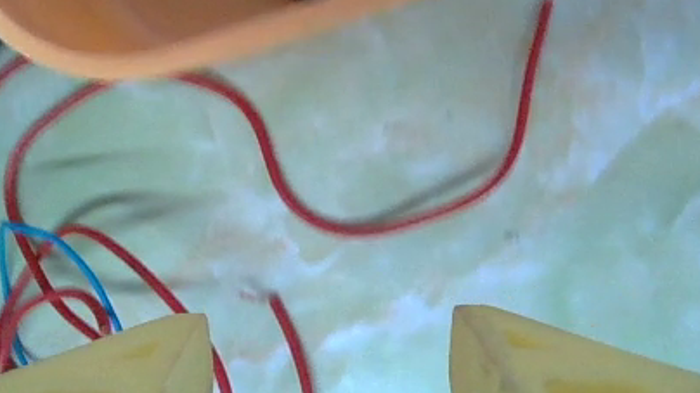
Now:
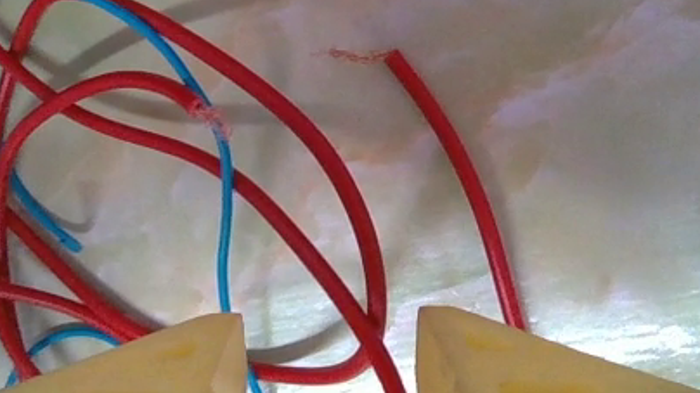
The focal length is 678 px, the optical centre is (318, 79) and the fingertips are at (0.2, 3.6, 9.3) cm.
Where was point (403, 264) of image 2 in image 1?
out of view
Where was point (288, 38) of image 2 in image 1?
[215, 278]
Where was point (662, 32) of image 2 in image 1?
[414, 311]
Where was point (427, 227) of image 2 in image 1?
out of view
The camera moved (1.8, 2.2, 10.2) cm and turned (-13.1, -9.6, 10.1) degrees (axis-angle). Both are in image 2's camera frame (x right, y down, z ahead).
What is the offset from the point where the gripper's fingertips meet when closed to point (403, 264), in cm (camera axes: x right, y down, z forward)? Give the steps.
Same point in image 1: out of view, so can't triangulate
Depth by eye ≈ 12.7 cm
Right of the camera = (x - centre x) × depth / focal length = (403 - 318) × 12.7 / 678 = 1.6 cm
Down from the camera = (y - centre y) × depth / focal length = (264 - 79) × 12.7 / 678 = 3.5 cm
From the fingertips = (right, down, depth) - fingertips = (1.6, 3.5, 12.7) - (0.2, 3.6, 9.3) = (1.4, -0.1, 3.4) cm
Between the fingers? no
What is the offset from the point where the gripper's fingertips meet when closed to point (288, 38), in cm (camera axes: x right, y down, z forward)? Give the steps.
Same point in image 1: (215, 278)
Lens distortion: small
With the camera's turn undone = (215, 278) rotated by (13.1, 9.6, -10.1) degrees = (352, 121)
Parallax in y = 121 - 38 = 83 px
Pixels from centre = 121 - 79 = 42 px
Depth = (focal length × move down - pixels from centre × move ahead) / parallax = (678 × 2.2 - 42 × 10.2) / 83 = (1491.6 - 428.4) / 83 = 1063.2 / 83 = 12.8 cm
Right of the camera = (x - centre x) × depth / focal length = (288 - 318) × 12.8 / 678 = -0.6 cm
Down from the camera = (y - centre y) × depth / focal length = (38 - 79) × 12.8 / 678 = -0.8 cm
From the fingertips = (right, down, depth) - fingertips = (-0.6, -0.8, 12.8) - (0.2, 3.6, 9.3) = (-0.8, -4.4, 3.5) cm
Between the fingers? no
